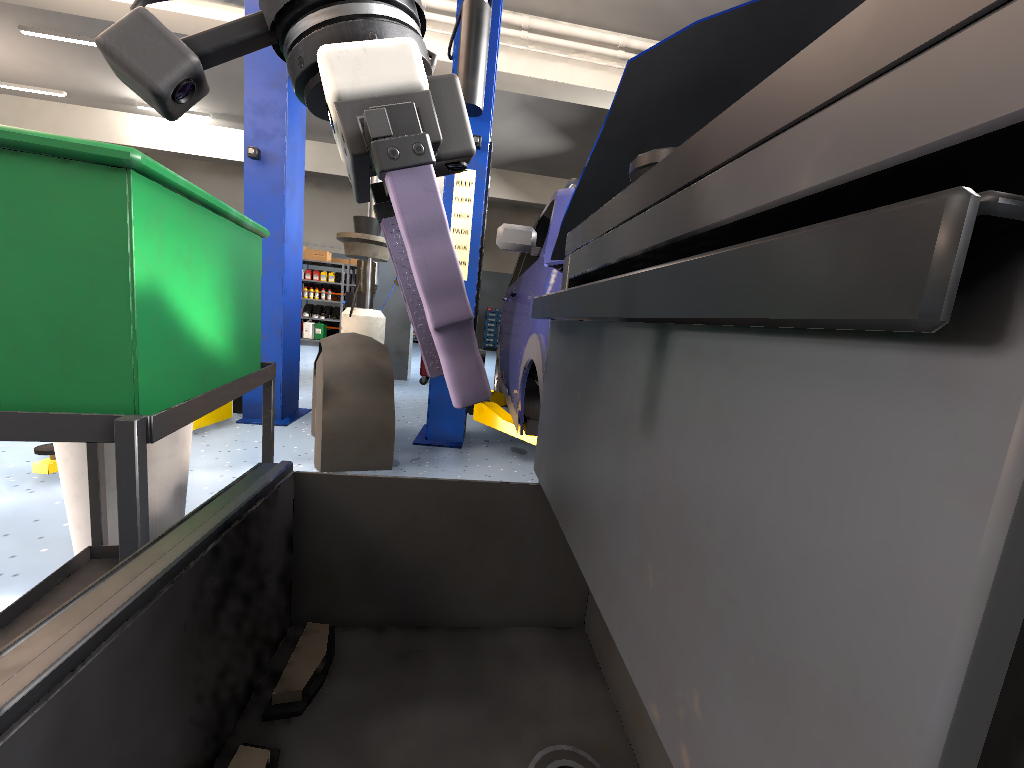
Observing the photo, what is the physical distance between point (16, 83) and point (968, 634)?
13.519 metres

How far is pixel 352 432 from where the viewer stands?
7.154ft

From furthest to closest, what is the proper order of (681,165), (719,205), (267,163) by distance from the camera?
(267,163), (681,165), (719,205)

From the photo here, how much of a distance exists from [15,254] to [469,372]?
72.3 centimetres

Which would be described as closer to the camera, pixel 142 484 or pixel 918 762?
pixel 918 762

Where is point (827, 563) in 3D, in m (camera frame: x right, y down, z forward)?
(0.087, 0.049, 0.114)

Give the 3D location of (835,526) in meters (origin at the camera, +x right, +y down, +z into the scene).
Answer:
(0.088, 0.039, 0.113)

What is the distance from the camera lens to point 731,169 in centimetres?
19.8

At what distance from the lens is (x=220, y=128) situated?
8.919m

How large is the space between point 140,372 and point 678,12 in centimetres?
608.0

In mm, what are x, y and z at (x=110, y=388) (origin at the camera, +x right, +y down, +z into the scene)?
(-559, 6, 579)

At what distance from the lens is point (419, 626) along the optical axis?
53.0 cm

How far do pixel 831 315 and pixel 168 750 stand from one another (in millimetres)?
456

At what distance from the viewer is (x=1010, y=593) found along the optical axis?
3.25 inches

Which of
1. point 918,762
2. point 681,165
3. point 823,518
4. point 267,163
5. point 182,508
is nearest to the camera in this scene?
point 918,762

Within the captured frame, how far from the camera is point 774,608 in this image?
0.131 m

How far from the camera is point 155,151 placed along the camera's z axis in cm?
899.5

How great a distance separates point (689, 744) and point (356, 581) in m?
0.443

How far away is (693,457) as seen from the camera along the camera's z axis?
0.181 meters

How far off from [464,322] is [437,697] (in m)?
0.442

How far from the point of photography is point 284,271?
2.813 meters

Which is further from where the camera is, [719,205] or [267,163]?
[267,163]
